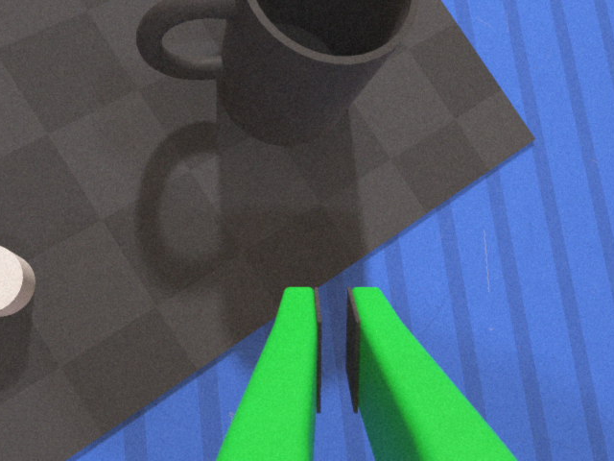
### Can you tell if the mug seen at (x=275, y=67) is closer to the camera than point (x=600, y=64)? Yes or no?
yes

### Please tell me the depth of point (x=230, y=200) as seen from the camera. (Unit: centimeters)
Approximately 26 cm.

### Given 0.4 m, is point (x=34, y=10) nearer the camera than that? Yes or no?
yes

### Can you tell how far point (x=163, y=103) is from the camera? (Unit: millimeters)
Around 260 mm.

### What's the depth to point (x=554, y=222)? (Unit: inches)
The depth is 12 in.

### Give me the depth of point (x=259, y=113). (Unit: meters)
Point (x=259, y=113) sits about 0.24 m away.

